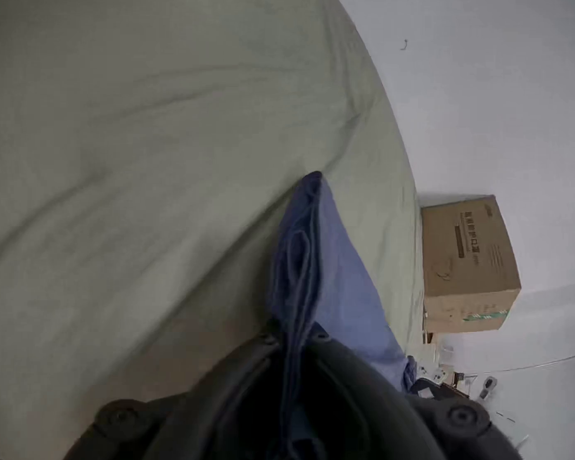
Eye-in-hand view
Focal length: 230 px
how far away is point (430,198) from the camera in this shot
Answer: 122.2cm
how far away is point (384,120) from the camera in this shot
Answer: 58.3cm
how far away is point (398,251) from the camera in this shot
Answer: 43.9cm
